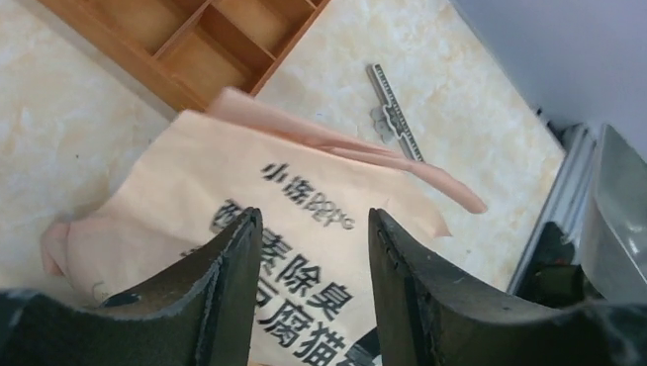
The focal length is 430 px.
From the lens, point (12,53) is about 0.345 meters away.
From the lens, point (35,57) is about 0.353 meters away.
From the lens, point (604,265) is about 0.274 meters away.
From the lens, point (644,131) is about 0.703 meters away.
